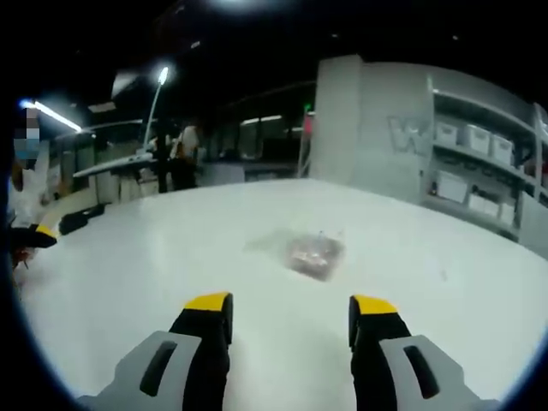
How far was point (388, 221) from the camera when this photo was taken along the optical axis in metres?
0.417

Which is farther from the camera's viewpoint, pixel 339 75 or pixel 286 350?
pixel 339 75

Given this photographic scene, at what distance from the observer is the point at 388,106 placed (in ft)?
6.354

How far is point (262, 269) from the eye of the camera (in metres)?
0.210

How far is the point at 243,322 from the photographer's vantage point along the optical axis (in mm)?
131

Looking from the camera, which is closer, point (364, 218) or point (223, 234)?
point (223, 234)

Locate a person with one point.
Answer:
(182,154)

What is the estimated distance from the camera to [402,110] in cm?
182.1

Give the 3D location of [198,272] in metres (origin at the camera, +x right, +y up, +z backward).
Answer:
(-0.103, -0.071, -0.187)

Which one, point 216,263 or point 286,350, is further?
point 216,263

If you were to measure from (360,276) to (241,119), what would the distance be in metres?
4.435

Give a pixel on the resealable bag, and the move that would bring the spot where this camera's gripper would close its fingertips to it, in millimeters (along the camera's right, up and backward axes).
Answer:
(313,253), offset (25, 2, -99)

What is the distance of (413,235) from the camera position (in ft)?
1.105

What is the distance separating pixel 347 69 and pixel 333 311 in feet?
10.660

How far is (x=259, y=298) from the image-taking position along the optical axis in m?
0.163

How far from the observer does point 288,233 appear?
0.315 metres

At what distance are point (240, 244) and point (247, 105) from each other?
14.359 ft

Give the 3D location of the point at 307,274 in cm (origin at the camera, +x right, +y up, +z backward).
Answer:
(2.7, -7.5, -20.7)

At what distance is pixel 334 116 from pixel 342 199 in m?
2.484
